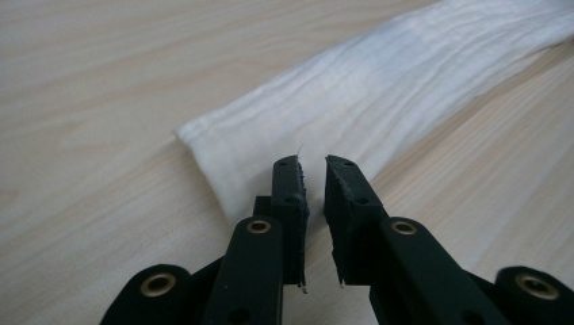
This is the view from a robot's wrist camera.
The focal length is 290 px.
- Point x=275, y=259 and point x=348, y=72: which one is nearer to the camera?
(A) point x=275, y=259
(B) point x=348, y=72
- (A)
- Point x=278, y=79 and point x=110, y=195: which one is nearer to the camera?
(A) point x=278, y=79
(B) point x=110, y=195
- (B)
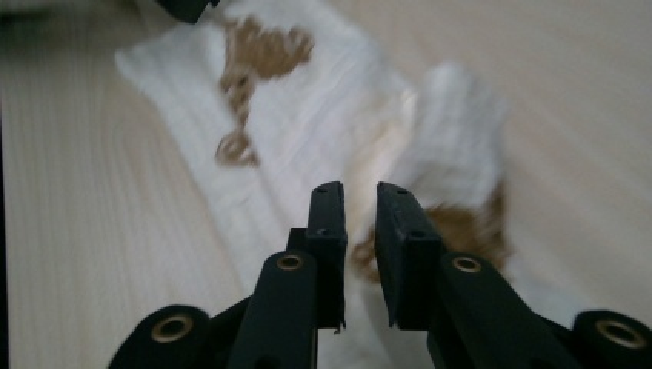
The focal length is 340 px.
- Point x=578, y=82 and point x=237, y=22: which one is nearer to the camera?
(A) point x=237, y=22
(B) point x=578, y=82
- (B)
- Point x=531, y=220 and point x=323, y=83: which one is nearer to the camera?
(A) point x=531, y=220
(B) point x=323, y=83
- (A)
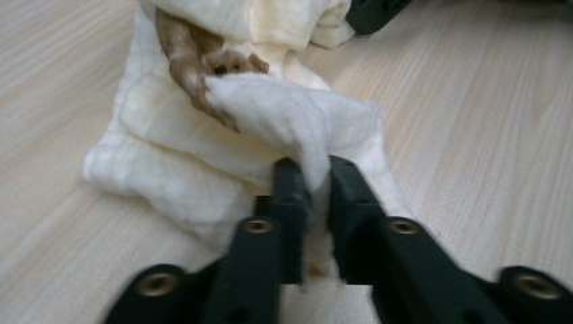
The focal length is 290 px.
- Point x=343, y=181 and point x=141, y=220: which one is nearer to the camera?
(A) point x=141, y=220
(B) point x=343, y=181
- (B)
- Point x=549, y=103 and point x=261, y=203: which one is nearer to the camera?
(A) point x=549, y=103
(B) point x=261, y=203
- (B)
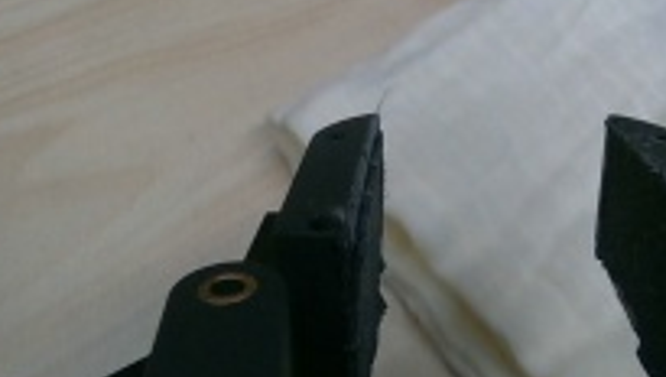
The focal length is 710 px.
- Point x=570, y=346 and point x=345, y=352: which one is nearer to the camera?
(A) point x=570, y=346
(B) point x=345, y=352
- (B)
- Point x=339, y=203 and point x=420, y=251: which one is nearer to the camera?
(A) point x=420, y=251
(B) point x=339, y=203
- (B)
